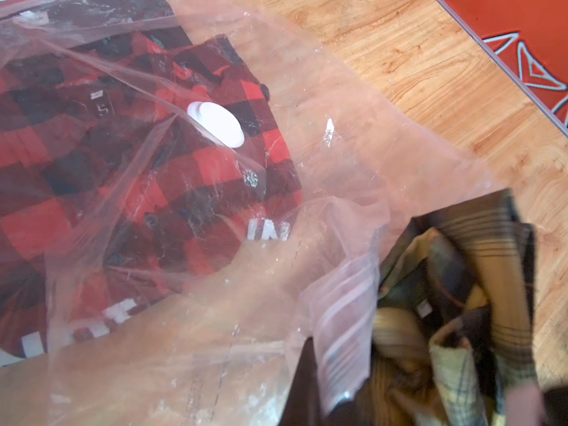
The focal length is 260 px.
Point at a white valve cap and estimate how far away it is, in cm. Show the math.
Pixel: (228, 136)
Edges: (209, 132), (227, 110)
Size in the image = √((227 − 209)² + (132 − 110)²) = 28 px
Actual size ≈ 3.1 cm
Distance = focal length × actual size ÷ size in the image = 260 × 3.1 ÷ 28 = 28.8 cm
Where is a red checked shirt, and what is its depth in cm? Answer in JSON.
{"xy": [75, 152], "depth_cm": 22.8}
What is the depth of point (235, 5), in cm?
37.6
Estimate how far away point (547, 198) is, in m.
0.37
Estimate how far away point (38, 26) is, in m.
0.27
